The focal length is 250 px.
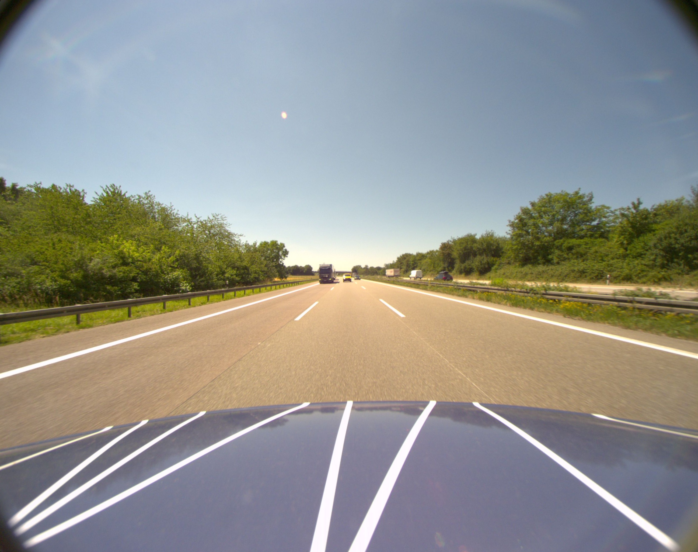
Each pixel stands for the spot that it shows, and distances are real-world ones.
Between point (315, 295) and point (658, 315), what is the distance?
1810 cm

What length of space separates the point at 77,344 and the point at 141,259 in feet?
46.6

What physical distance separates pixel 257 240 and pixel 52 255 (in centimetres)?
3516

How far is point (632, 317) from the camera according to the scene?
6882 mm

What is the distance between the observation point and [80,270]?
46.2 feet

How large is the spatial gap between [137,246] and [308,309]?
17.7m

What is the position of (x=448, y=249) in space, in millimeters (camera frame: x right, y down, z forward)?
(29518, -8721, 73587)

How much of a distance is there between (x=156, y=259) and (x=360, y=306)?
16.5m

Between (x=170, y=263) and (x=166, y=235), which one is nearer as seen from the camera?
(x=170, y=263)

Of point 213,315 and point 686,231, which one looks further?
point 686,231

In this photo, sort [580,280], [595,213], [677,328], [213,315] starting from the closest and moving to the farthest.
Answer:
[677,328]
[213,315]
[580,280]
[595,213]

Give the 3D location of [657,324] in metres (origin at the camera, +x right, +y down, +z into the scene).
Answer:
(8.05, 1.19, 6.42)

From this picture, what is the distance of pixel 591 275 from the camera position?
97.5ft

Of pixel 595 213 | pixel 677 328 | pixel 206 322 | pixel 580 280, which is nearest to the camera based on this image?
pixel 677 328

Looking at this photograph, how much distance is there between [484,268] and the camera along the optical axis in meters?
54.8

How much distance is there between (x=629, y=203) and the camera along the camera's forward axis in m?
28.1

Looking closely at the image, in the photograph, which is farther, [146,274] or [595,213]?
[595,213]

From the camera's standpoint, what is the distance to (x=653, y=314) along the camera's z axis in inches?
245

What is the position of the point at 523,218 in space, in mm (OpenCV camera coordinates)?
(30501, -10484, 43116)

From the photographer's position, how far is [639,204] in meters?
27.8

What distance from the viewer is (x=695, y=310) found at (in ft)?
18.8

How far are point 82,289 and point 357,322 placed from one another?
1556cm

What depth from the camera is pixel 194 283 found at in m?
22.1
